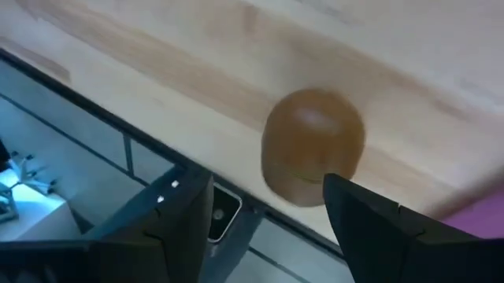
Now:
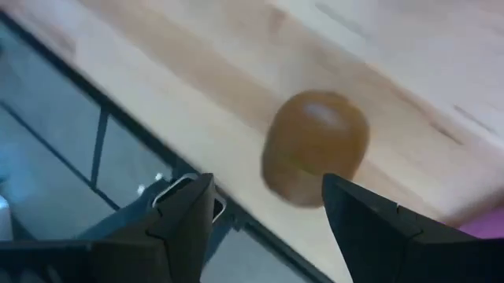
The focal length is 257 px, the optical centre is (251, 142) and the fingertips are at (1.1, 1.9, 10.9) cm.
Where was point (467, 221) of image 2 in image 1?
[481, 197]
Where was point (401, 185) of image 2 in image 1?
[409, 165]
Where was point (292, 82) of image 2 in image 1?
[283, 81]
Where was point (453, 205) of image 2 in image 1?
[467, 179]
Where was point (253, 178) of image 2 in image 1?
[257, 174]
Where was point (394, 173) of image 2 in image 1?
[400, 154]
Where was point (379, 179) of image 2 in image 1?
[385, 161]
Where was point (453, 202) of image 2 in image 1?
[465, 177]
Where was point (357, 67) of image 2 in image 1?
[345, 57]
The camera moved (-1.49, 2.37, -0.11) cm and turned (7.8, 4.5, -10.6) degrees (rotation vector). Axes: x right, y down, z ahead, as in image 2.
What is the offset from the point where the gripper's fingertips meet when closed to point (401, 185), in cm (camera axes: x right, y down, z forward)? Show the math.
Same point in image 1: (409, 165)
Lens distortion: small
With the camera's turn undone = (409, 165) rotated by (-7.8, -4.5, 10.6) degrees = (377, 226)
Shift in y = 226 - 185 = 41 px
Pixels from centre = 226 - 142 = 84 px
Depth = (focal length × move down - pixels from centre × move ahead) / shift = (257 × 2.37 - 84 × (-0.11)) / 41 = (609.09 - (-9.24)) / 41 = 618.33 / 41 = 15.1 cm
Right of the camera = (x - centre x) × depth / focal length = (401 - 251) × 15.1 / 257 = 8.8 cm
Down from the camera = (y - centre y) × depth / focal length = (185 - 142) × 15.1 / 257 = 2.5 cm
From the fingertips = (right, down, depth) - fingertips = (8.8, 2.5, 15.1) - (1.1, 1.9, 10.9) = (7.7, 0.6, 4.2) cm
Between the fingers? no
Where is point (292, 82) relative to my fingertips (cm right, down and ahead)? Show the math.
Same point in image 1: (283, 81)
Lens distortion: small
With the camera's turn undone = (283, 81) rotated by (-7.8, -4.5, 10.6) degrees = (269, 122)
Shift in y = 122 - 82 = 40 px
Pixels from centre = 122 - 142 = -20 px
Depth = (focal length × move down - pixels from centre × move ahead) / shift = (257 × 2.37 - (-20) × (-0.11)) / 40 = (609.09 - 2.2) / 40 = 606.89 / 40 = 15.2 cm
Right of the camera = (x - centre x) × depth / focal length = (292 - 251) × 15.2 / 257 = 2.4 cm
Down from the camera = (y - centre y) × depth / focal length = (82 - 142) × 15.2 / 257 = -3.5 cm
From the fingertips = (right, down, depth) - fingertips = (2.4, -3.5, 15.2) - (1.1, 1.9, 10.9) = (1.3, -5.4, 4.3) cm
Between the fingers? no
